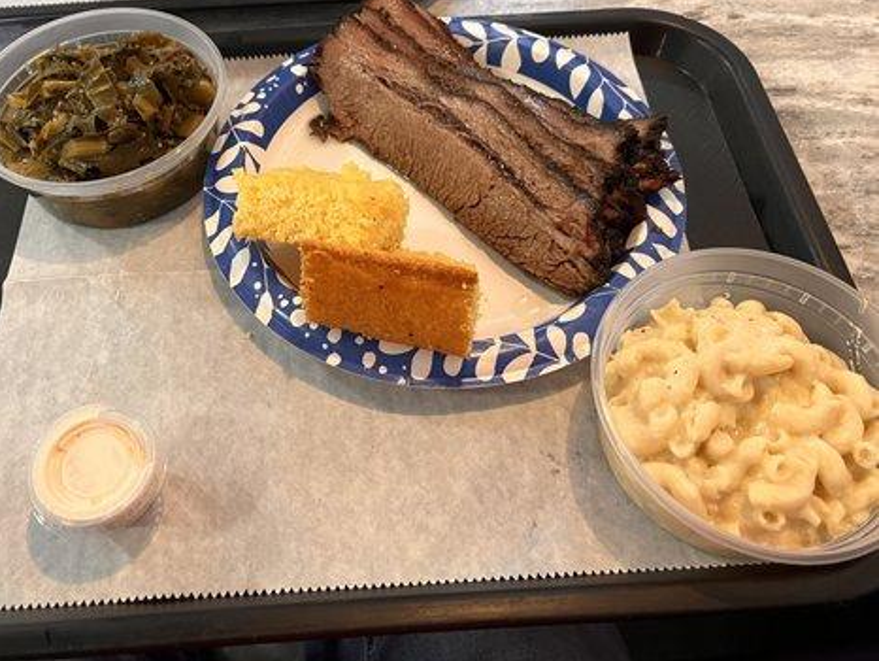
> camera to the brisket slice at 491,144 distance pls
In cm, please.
around 51.7 centimetres
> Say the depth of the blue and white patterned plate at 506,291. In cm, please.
around 50.2 centimetres
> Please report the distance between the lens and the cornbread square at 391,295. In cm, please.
around 46.0 centimetres
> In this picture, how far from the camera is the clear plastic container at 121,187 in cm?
around 50.3 centimetres
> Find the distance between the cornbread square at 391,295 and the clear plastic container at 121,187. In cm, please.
around 13.5 centimetres
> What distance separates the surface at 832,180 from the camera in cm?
around 56.2 centimetres
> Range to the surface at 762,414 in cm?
around 43.6 centimetres
